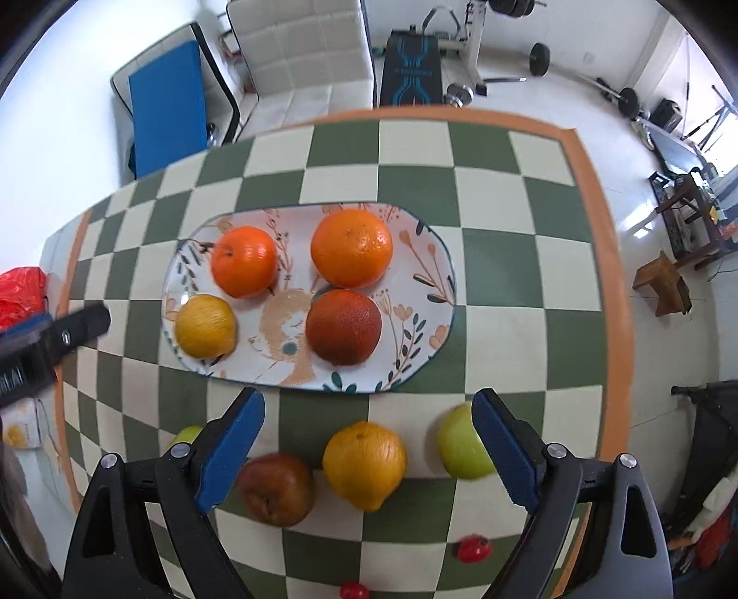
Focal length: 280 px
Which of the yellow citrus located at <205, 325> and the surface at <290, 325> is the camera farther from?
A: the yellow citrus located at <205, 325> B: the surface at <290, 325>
B
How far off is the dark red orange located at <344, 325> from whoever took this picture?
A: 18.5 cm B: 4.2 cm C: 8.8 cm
A
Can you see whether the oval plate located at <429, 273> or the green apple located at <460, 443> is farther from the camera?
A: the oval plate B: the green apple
A
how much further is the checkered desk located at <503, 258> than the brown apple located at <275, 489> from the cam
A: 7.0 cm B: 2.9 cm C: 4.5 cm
A
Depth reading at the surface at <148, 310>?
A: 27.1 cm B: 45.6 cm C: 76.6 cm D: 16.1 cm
A
